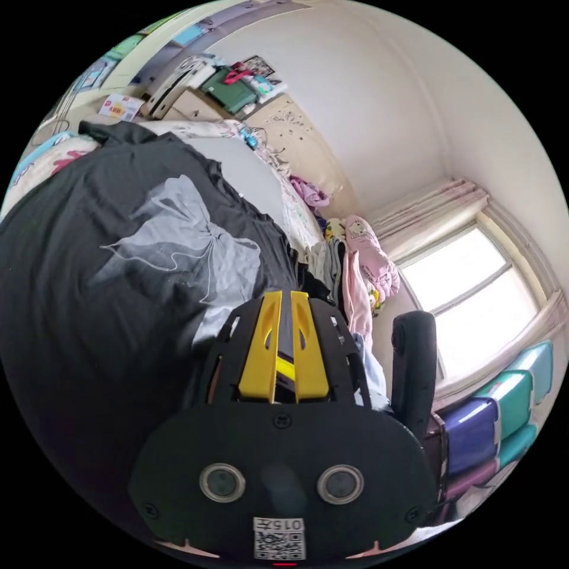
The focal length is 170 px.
Along the viewing direction, how far away is the point at (148, 344)? Measure in cm.
12.2
Am I right that the point at (368, 361) is closer to the camera than the point at (395, 168), or not? Write 1 for yes and 0 for no.
1
Find the distance between the point at (193, 300) and the camera. Measure in cm.
19.1
Which object lies further away from the lens, the point at (305, 226) or the point at (306, 245)?
point at (305, 226)
If you measured straight from the point at (148, 344) to the point at (368, 361) with a ruler, what would you get? Measure in cm.
55.5
From the camera, how far is the point at (279, 188)? Measure in cm.
104.0
Tell me the distance between the point at (395, 168) and the point at (305, 226). Measure in cm.
199.6
